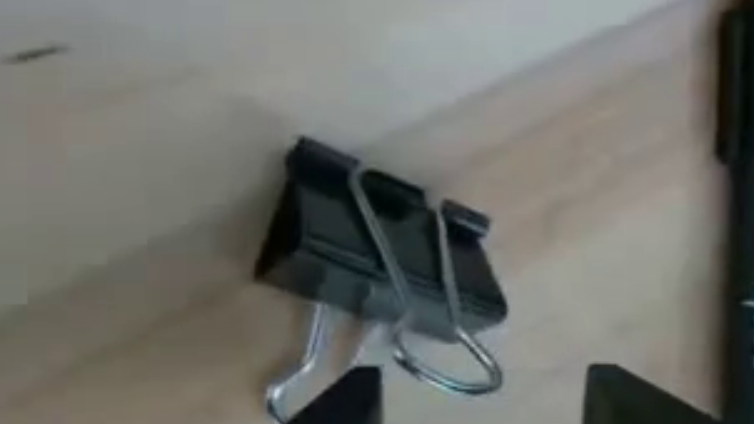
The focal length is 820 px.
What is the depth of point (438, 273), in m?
0.11
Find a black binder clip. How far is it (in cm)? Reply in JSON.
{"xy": [368, 250], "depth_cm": 10.7}
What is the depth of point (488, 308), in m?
0.12
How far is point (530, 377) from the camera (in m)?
0.14
